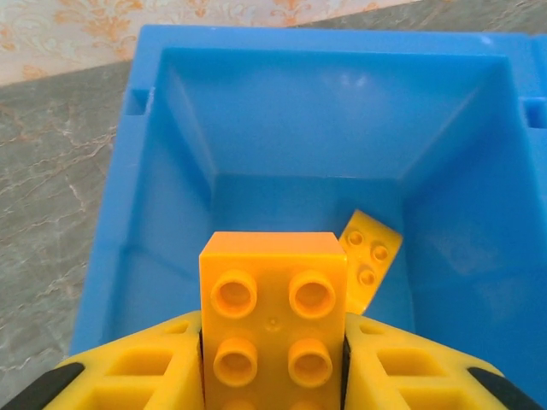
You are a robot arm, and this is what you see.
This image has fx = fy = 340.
camera range to the spot at pixel (67, 125) = 24.6 cm
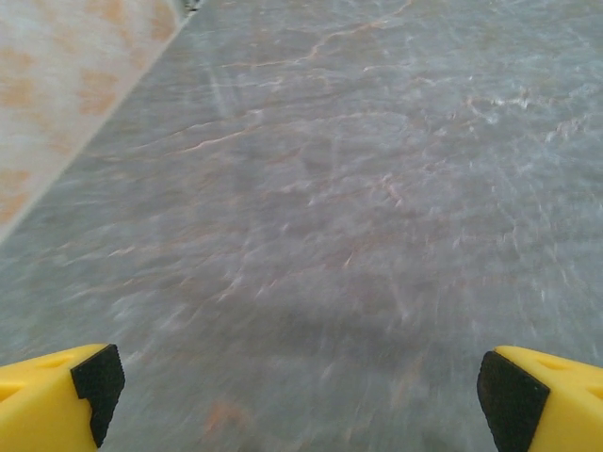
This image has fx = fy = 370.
camera range to the spot at pixel (289, 395) = 15.1 cm
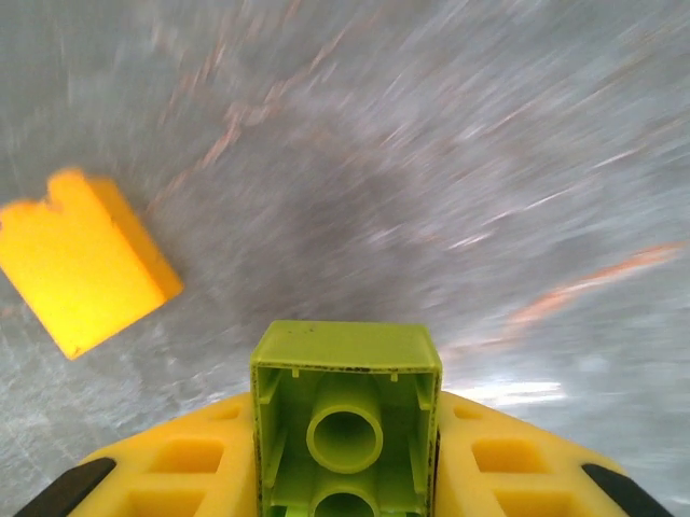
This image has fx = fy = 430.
camera range to the spot at pixel (322, 282) = 12.7 cm
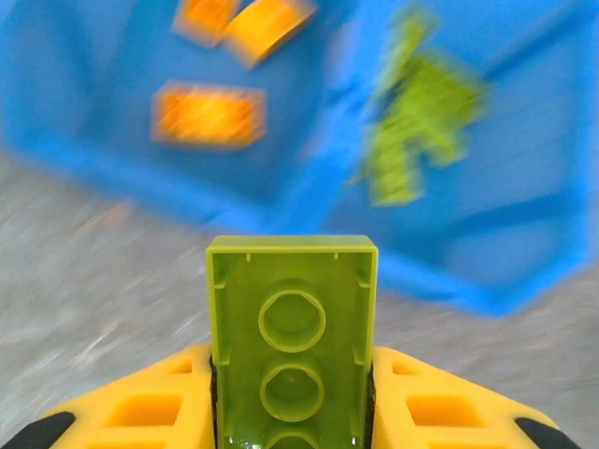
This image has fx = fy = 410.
camera range to the spot at pixel (179, 396) = 6.9 cm
